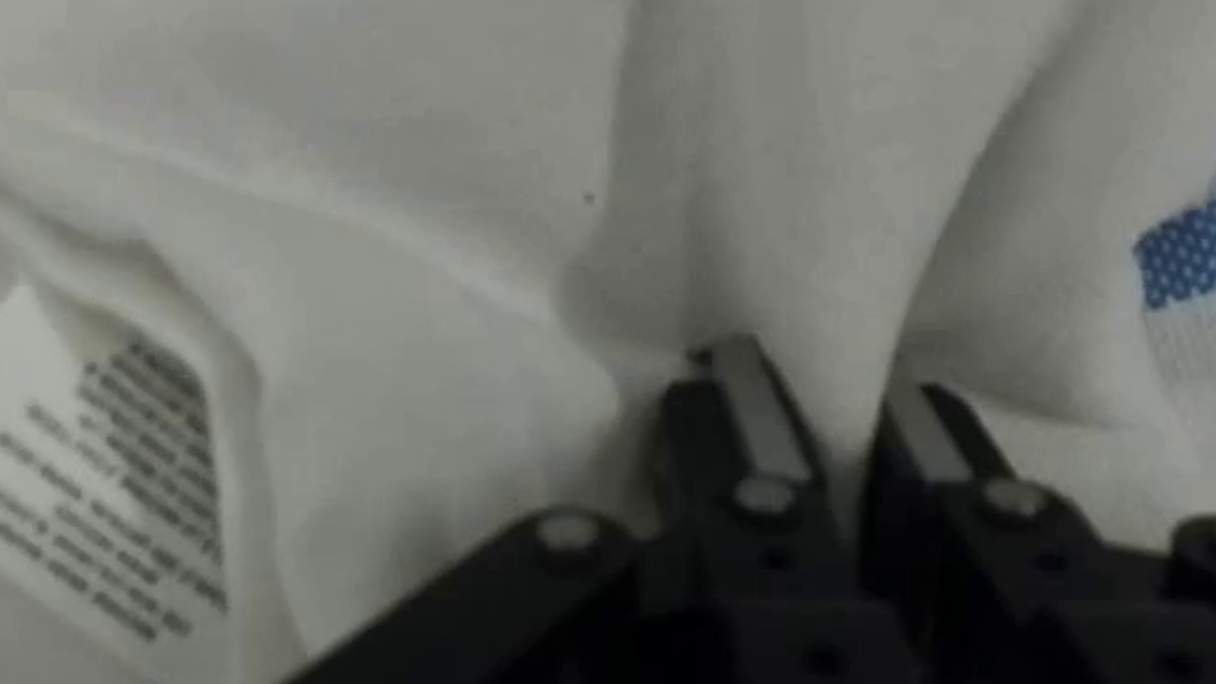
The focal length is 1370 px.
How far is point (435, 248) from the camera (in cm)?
16.1
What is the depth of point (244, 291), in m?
0.15
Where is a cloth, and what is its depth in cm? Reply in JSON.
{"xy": [718, 34], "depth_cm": 15.3}
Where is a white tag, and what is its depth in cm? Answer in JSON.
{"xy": [44, 460], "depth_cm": 16.5}
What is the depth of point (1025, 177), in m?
0.16
